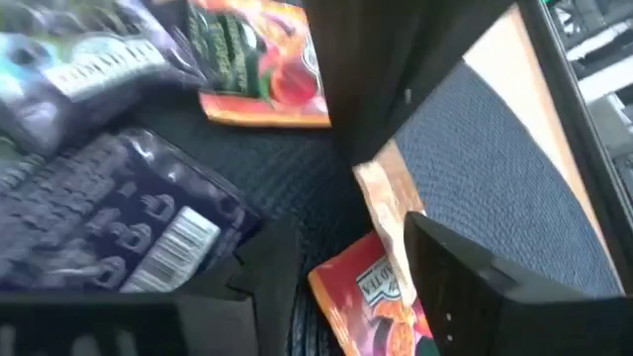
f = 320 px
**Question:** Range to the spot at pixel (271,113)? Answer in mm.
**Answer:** The spot at pixel (271,113) is at a depth of 128 millimetres.

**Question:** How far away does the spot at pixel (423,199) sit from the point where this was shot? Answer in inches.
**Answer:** From the viewpoint of this photo, the spot at pixel (423,199) is 6.5 inches away.

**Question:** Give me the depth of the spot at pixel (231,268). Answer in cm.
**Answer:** Along the camera's viewing axis, the spot at pixel (231,268) is 6.5 centimetres out.

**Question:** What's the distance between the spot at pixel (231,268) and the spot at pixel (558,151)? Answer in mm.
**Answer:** The distance of the spot at pixel (231,268) from the spot at pixel (558,151) is about 334 millimetres.

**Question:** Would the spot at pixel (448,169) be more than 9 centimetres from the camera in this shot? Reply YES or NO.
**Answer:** YES.

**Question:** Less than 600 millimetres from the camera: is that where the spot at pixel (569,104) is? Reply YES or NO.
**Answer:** YES.

